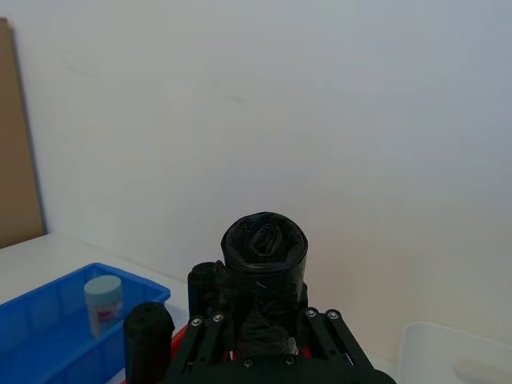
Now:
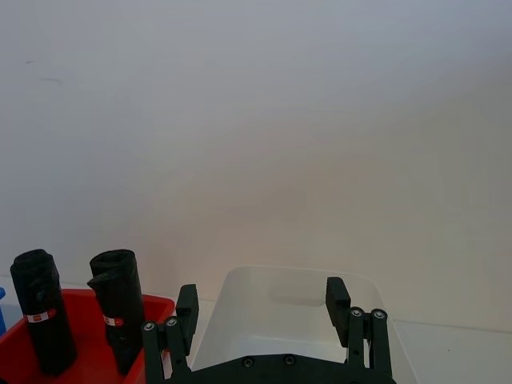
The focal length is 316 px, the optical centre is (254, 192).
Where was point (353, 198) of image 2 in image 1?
out of view
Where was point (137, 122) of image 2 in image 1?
[314, 142]
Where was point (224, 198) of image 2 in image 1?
[403, 236]
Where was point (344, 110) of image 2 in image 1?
out of view
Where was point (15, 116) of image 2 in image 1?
[199, 131]
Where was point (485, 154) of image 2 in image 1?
out of view
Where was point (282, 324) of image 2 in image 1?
out of view
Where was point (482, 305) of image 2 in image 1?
out of view
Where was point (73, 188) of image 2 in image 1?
[237, 203]
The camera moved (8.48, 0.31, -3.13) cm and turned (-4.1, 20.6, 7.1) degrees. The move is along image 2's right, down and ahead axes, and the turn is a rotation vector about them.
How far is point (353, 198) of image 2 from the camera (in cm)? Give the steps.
In image 1: out of view, so can't triangulate
Depth ≈ 44.1 cm
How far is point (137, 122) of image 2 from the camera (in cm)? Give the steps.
In image 1: (314, 142)
Lens distortion: small
Corrected for the turn = (314, 142) rotated by (4.1, -20.6, -7.1) degrees = (191, 118)
Disparity in x = 191 - 137 = 54 px
Pixels from centre = 191 - 254 = -63 px
Depth = (focal length · move right - pixels from centre · move ahead) / disparity = (316 · 8.48 - (-63) · (-3.13)) / 54 = (2679.68 - 197.19) / 54 = 2482.49 / 54 = 46.0 cm
